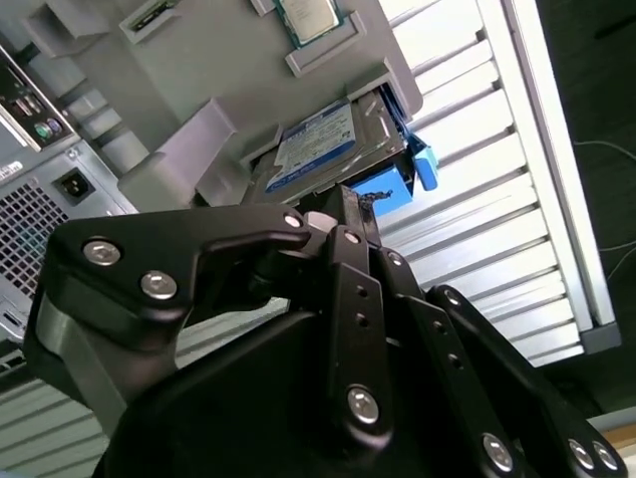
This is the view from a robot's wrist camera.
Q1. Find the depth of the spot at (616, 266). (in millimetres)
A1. approx. 1377 mm

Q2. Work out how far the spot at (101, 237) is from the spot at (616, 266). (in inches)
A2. approx. 66.9 in

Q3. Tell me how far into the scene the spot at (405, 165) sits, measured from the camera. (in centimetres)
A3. approx. 17.9 cm

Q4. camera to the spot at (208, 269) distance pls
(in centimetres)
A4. approx. 9.2 cm

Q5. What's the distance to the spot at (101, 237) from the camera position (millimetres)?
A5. approx. 75 mm

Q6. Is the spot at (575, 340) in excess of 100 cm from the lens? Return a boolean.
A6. false

